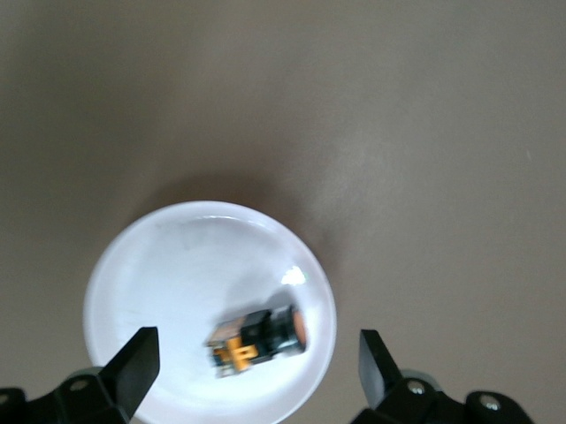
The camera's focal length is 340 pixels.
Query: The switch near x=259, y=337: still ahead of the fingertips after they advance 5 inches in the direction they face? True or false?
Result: false
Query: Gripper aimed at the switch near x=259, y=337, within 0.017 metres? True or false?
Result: false
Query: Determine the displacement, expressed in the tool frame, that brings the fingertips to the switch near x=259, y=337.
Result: left: 0.2 inches, down: 1.3 inches, forward: 2.7 inches
